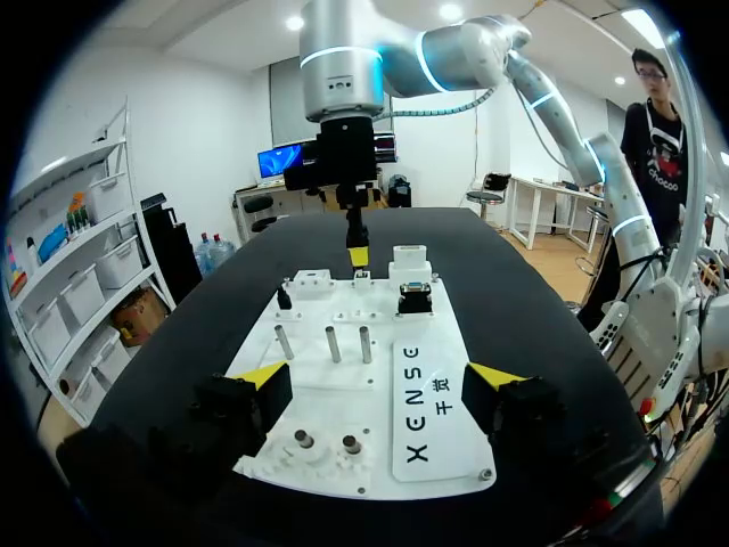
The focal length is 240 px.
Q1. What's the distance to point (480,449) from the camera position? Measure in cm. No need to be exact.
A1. 13

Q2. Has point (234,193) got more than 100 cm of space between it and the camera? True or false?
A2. true

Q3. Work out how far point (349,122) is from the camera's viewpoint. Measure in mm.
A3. 221

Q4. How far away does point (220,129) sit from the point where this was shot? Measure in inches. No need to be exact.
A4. 73

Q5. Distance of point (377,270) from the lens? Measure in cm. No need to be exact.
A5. 41

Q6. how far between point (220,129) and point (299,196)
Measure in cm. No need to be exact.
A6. 137

